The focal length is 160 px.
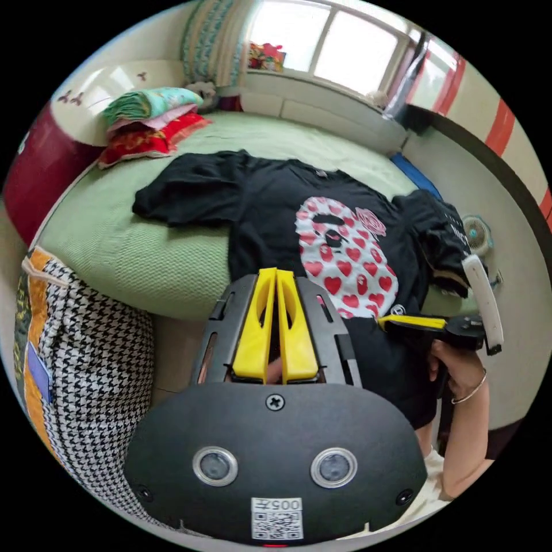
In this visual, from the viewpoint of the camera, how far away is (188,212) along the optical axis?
30.2 centimetres

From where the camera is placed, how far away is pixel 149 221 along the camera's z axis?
11.40 inches

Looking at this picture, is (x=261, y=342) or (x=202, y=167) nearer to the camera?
(x=261, y=342)

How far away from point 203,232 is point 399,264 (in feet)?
1.643

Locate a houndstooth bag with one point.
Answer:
[92, 379]

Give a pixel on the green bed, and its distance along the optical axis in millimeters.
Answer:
(143, 259), 257 millimeters

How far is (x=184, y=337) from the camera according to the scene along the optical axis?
2.043 feet

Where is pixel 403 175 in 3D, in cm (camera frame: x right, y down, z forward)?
(108.6, -92.4, 97.8)

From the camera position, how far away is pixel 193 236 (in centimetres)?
30.1

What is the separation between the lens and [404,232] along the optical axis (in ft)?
1.402

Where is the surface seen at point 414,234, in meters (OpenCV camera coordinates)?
(0.442, -0.151, 0.407)

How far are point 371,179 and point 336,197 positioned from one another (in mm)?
410

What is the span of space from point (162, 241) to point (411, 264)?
64.2 cm

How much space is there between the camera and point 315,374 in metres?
0.063

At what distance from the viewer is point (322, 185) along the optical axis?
472 millimetres

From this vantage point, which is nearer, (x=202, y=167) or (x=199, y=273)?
(x=199, y=273)

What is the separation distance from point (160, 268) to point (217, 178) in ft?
0.829

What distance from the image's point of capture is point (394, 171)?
0.945 m

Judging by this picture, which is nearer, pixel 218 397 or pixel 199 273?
pixel 218 397
